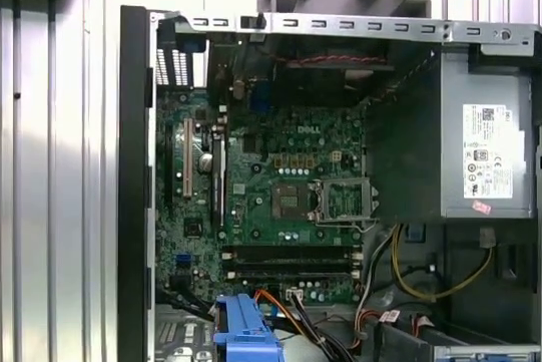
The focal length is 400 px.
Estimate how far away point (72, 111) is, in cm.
46.9
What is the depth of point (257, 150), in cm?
46.1
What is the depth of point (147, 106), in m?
0.302
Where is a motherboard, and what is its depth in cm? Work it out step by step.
Location: (264, 199)
Edge pixels: (260, 288), (266, 108)
Apparent span = sqrt((266 - 260)**2 + (288 - 108)**2) = 180 px
Physical span ~ 20.8 cm
Distance = focal length * physical span / apparent span = 400 * 20.8 / 180 = 46.2 cm
